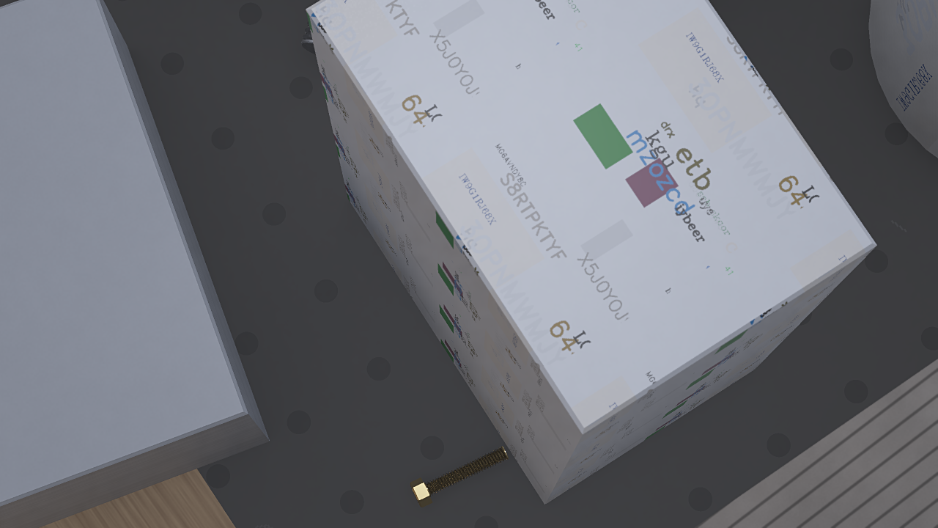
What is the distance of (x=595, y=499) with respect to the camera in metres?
0.544

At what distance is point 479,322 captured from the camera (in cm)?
43.4

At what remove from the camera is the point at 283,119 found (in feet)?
1.845

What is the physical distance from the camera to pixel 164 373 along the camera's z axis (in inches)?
19.24

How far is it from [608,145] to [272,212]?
0.598 feet

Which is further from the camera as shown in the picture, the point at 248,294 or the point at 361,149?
the point at 248,294

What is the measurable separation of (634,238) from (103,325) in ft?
0.508

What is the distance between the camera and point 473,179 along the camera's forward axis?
0.392 metres

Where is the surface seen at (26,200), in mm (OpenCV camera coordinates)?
(-105, -15, 496)

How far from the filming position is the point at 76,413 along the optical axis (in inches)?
19.16

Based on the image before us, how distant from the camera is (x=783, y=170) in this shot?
1.287 ft

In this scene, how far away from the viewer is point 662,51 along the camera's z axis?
39.7 centimetres

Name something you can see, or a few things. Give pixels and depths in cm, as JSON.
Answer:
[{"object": "bolt", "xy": [455, 476], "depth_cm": 53.9}]

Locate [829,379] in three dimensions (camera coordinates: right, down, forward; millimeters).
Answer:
(94, 30, 550)

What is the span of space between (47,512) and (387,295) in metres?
0.104

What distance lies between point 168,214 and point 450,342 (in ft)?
0.258

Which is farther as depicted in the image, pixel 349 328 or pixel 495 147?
pixel 349 328

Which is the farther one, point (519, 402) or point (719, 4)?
point (719, 4)
